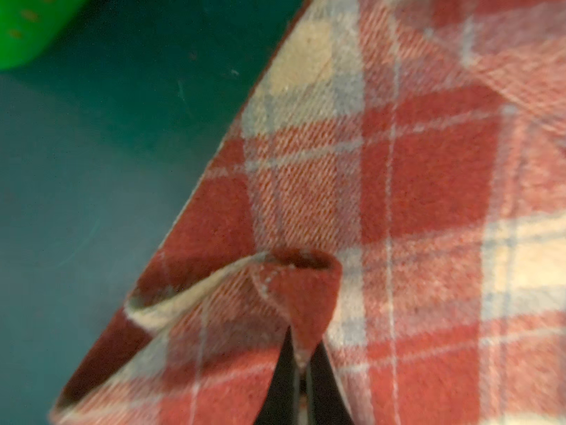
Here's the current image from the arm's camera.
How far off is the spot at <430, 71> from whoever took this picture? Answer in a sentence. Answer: The camera sees the spot at <430, 71> at a depth of 7.3 cm.
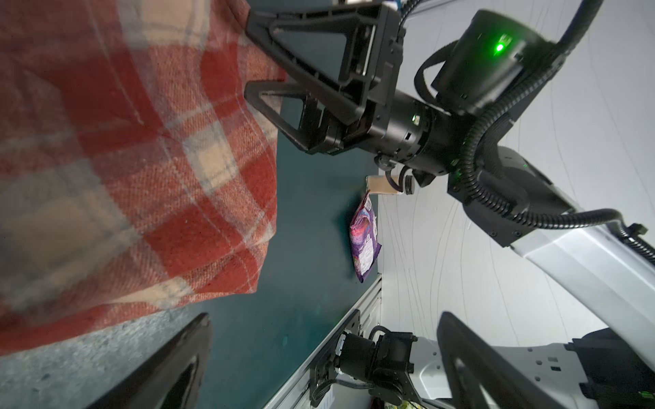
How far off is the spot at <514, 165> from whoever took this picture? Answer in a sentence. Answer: The camera sees the spot at <514, 165> at a depth of 20.9 cm.
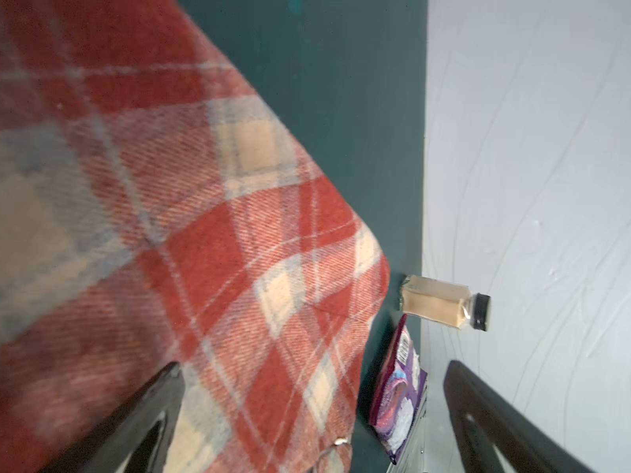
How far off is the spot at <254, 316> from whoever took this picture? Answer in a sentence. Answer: The camera sees the spot at <254, 316> at a depth of 13.9 cm.
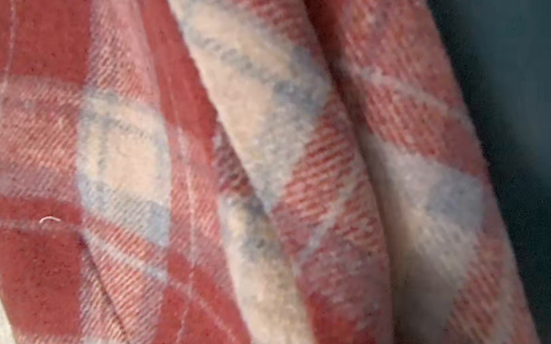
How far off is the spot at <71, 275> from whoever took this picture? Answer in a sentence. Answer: The camera sees the spot at <71, 275> at a depth of 18.1 cm.
